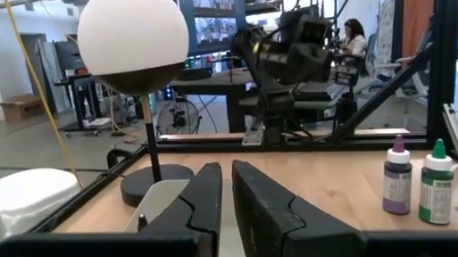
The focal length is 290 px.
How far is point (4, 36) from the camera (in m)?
5.642
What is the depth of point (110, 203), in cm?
56.4
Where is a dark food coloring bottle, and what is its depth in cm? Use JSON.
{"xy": [397, 169], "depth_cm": 41.6}
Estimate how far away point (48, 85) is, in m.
5.363
